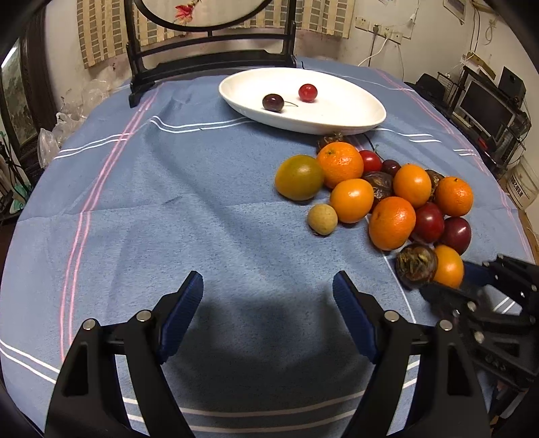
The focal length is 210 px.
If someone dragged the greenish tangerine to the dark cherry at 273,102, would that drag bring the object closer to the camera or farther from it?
farther

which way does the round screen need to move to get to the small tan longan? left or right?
right

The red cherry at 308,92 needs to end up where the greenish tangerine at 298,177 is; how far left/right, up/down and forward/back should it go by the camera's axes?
left by 3.8 centimetres, down by 16.5 centimetres, back by 11.5 centimetres

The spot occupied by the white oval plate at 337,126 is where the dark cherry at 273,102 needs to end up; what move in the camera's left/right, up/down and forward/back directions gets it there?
right by 6.5 centimetres, down by 5.4 centimetres, back by 4.4 centimetres

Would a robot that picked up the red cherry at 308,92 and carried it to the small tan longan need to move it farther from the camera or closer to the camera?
closer

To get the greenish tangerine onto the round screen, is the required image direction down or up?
up

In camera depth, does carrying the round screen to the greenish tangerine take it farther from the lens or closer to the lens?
closer

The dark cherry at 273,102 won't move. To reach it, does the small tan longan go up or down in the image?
up

